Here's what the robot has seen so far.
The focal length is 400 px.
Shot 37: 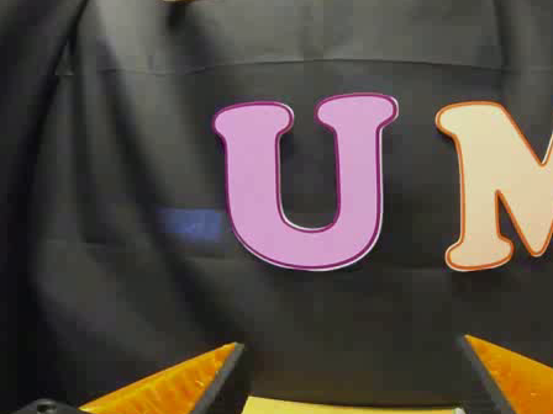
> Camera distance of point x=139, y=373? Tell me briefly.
69.6 cm, roughly.
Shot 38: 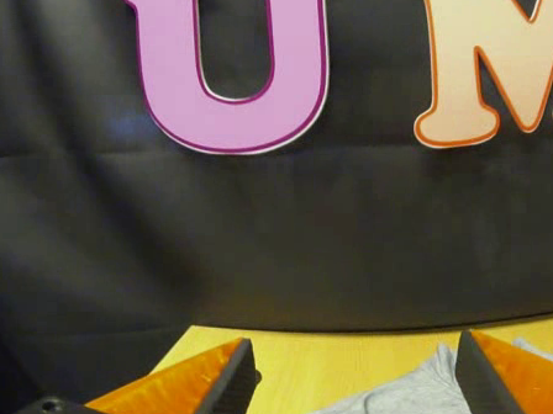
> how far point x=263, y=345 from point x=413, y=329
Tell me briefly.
Looks like 23.3 cm.
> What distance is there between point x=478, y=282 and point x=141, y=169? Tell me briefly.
Around 50.6 cm.
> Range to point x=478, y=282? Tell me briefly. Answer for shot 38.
50.0 cm, roughly.
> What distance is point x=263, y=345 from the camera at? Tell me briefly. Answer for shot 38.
58.7 cm, roughly.
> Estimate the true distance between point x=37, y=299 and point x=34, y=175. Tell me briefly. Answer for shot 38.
I'd say 25.0 cm.
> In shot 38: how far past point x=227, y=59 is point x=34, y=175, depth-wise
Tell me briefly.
by 9.2 cm
